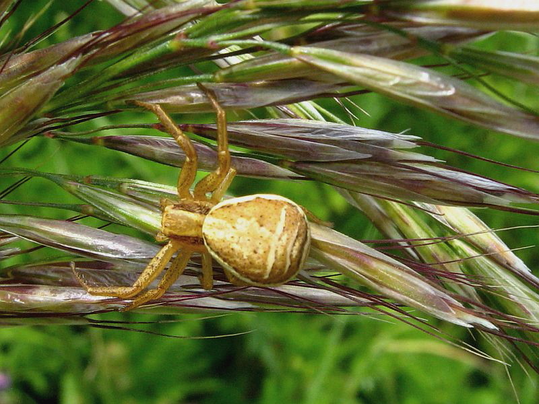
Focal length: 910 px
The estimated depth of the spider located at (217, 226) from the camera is 4.9cm.
